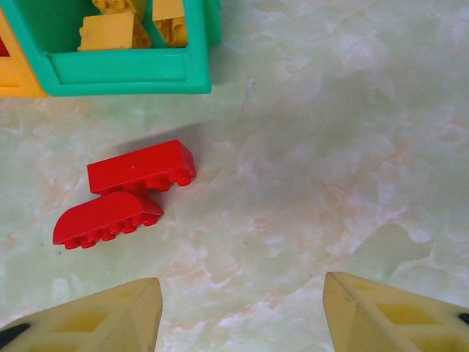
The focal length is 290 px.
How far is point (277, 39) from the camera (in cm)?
21.9
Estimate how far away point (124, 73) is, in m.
0.188
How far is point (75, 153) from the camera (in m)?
0.224
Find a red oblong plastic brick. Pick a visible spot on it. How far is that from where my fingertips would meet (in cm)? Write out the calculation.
Where the fingertips would meet: at (241, 288), depth: about 9.3 cm
Red oblong plastic brick: at (97, 220), depth: about 17.7 cm
Ahead = object depth - fingertip depth = 17.7 - 9.3 = 8.4 cm
Right of the fingertips: about -8.9 cm
Down from the fingertips: about -0.9 cm
Total distance = sqrt(ahead^2 + right^2 + down^2) = sqrt(8.4^2 + (-8.9)^2 + (-0.9)^2) = 12.3 cm
